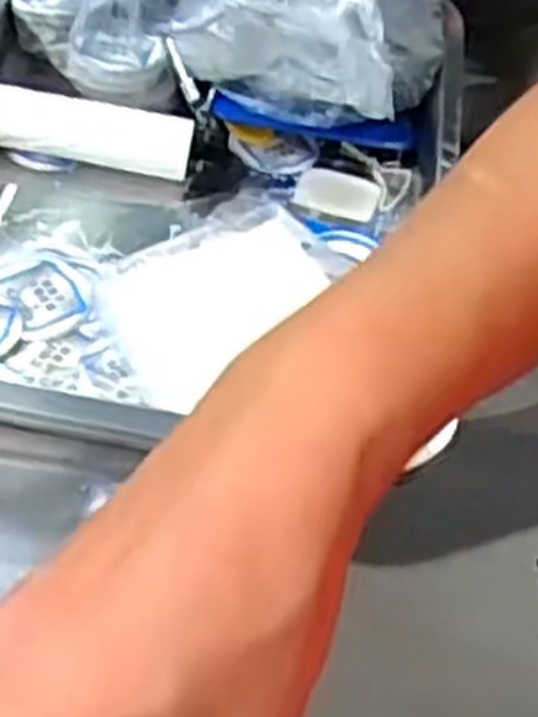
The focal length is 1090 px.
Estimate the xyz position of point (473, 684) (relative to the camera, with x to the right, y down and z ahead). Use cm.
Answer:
(18.6, 29.6, 101.1)

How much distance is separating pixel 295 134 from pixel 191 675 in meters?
0.42

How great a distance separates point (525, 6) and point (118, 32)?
753 mm

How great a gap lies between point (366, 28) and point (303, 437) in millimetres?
358

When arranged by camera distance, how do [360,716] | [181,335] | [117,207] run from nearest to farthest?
[181,335], [117,207], [360,716]

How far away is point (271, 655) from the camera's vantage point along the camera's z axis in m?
0.21

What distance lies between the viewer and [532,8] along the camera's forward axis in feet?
3.97

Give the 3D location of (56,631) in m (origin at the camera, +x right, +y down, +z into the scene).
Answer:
(-0.040, 0.052, 0.211)

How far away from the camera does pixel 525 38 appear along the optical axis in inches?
45.27

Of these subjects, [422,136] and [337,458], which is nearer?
[337,458]

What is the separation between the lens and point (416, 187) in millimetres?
570

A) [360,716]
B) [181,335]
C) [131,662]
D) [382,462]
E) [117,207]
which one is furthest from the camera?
[360,716]

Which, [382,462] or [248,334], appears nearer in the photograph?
[382,462]

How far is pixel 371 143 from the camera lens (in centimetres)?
58.5

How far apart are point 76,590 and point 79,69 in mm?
411

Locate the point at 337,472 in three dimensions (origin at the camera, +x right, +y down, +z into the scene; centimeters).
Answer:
(1.4, 2.3, 22.0)

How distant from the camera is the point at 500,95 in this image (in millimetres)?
1208

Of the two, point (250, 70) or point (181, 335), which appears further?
point (250, 70)

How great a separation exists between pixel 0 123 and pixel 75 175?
0.05 m

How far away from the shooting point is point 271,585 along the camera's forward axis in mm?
211

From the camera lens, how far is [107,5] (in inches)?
22.99

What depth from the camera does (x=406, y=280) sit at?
24.9 centimetres

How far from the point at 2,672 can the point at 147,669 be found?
30 mm
